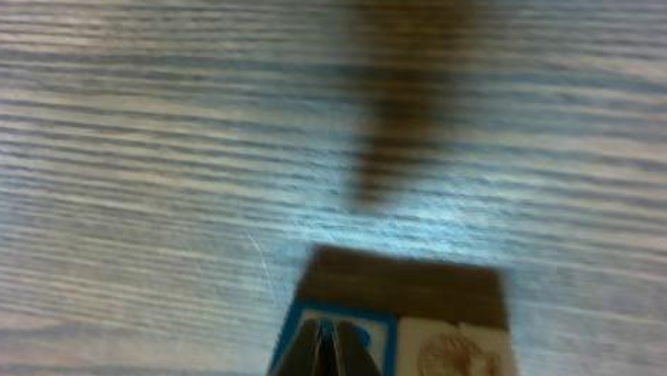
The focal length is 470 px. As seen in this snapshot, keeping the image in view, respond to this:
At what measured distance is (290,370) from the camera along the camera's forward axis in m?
0.07

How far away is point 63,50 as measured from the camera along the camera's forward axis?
4.26 inches

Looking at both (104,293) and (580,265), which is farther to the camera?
(104,293)

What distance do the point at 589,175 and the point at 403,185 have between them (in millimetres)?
40

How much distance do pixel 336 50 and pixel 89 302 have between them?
0.376 feet

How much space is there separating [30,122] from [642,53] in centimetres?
14.3

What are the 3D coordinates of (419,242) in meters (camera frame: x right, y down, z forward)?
(0.021, 0.014, 0.117)

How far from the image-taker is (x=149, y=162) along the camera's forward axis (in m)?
0.12

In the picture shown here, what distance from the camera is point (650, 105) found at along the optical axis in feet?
0.31

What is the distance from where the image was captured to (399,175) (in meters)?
0.11

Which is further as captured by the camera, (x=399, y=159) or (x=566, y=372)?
(x=566, y=372)

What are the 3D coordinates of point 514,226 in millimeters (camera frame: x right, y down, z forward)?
(43, 9, 111)

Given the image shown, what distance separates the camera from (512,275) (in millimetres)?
117

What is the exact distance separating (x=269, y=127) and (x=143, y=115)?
0.105 feet

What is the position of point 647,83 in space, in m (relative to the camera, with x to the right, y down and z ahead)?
(0.062, -0.021, 0.092)

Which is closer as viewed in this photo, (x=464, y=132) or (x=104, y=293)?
(x=464, y=132)

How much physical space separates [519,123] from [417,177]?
2.5cm

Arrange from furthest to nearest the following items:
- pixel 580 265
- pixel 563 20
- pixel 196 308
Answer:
1. pixel 196 308
2. pixel 580 265
3. pixel 563 20

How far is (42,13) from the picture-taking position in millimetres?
105

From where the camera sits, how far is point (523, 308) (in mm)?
121

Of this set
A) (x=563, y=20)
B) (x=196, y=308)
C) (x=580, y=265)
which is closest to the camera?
(x=563, y=20)

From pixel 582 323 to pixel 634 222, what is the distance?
0.03 metres

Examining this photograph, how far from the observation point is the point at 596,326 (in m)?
0.12
